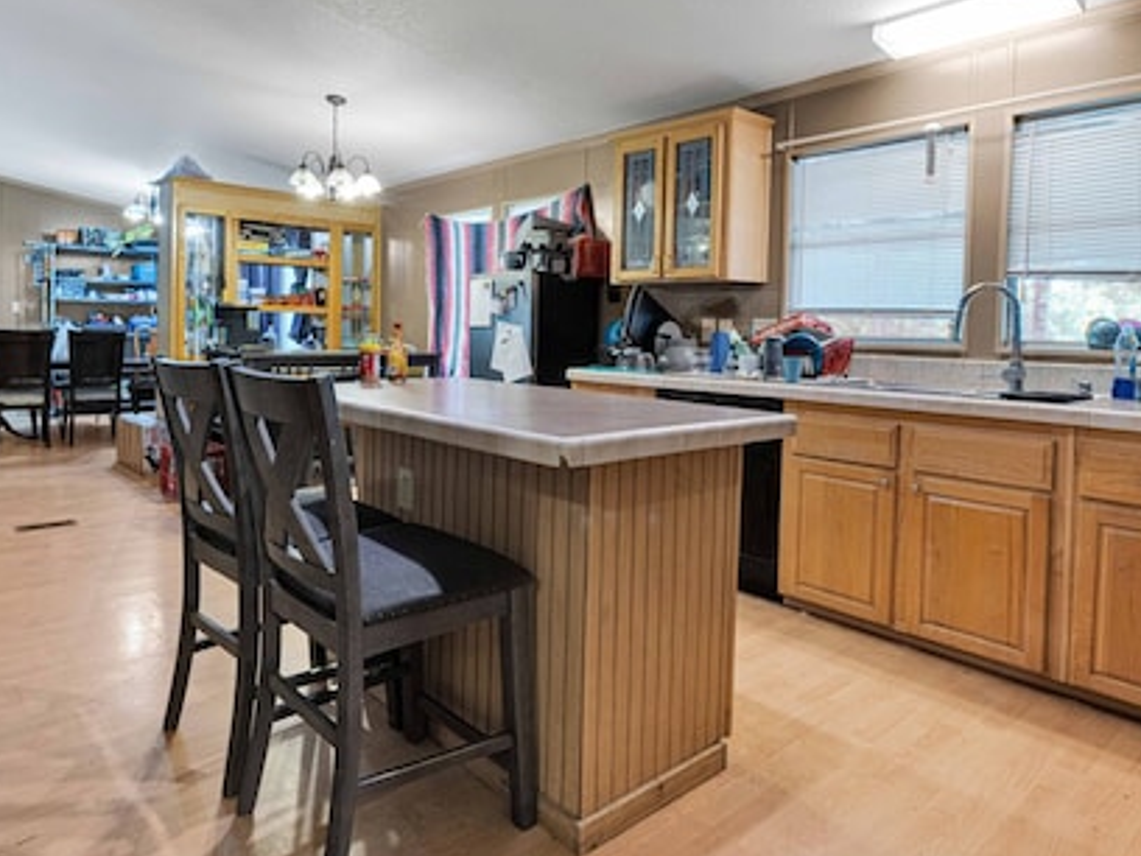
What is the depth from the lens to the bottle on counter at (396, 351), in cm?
268.8
